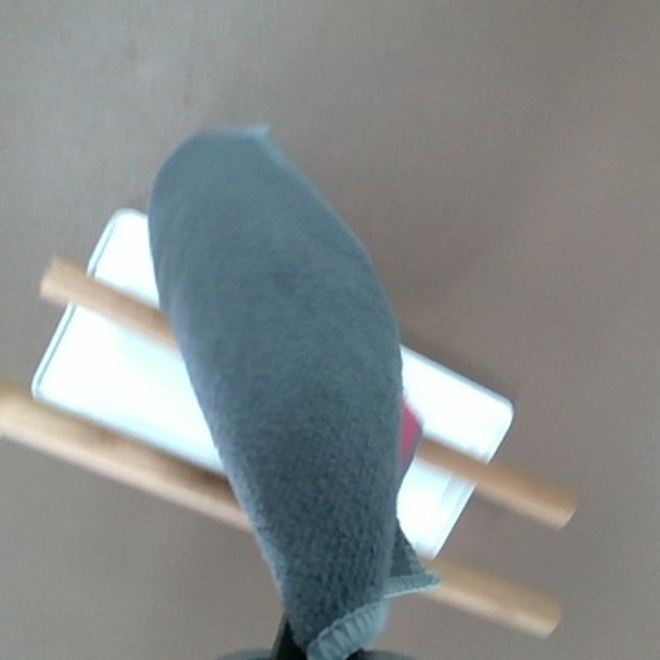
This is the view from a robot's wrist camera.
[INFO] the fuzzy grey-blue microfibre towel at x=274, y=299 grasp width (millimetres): 47
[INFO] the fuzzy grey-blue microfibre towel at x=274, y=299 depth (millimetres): 165
